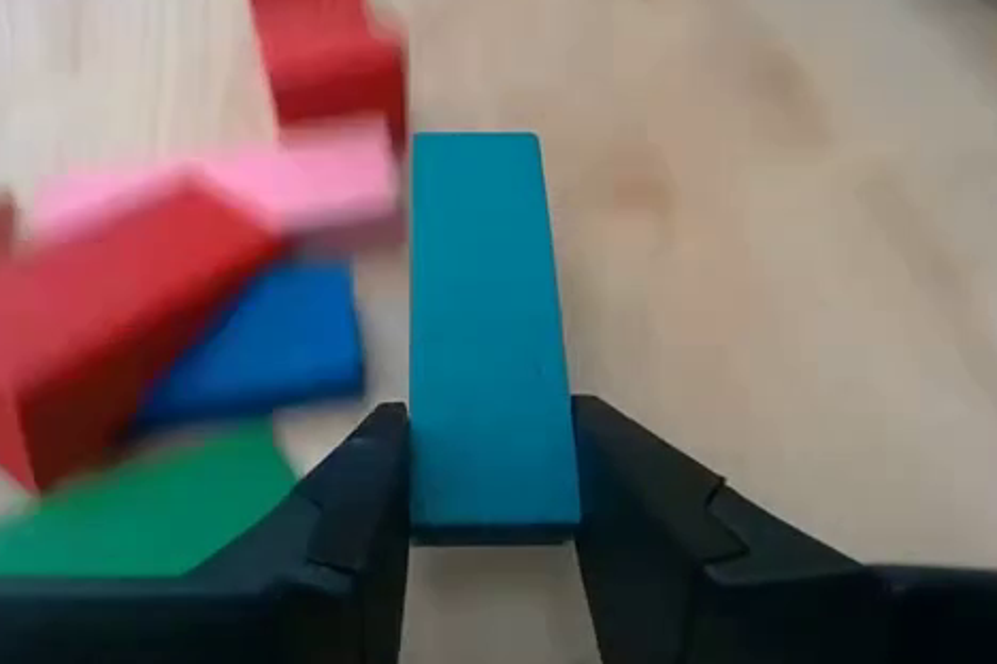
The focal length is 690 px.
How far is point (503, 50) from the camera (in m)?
0.190
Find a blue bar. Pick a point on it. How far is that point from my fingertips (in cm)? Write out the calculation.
Where the fingertips would meet: at (478, 446), depth ≈ 11.0 cm
Blue bar: at (486, 320), depth ≈ 10.9 cm
Forward = object depth - fingertip depth = 10.9 - 11.0 = -0.1 cm
Right of the fingertips ≈ 0.1 cm
Down from the fingertips ≈ -2.0 cm
Distance = √(forward² + right² + down²) = √((-0.1)² + 0.1² + (-2.0)²) = 2.0 cm
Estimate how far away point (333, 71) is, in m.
0.146
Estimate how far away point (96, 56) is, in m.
0.190
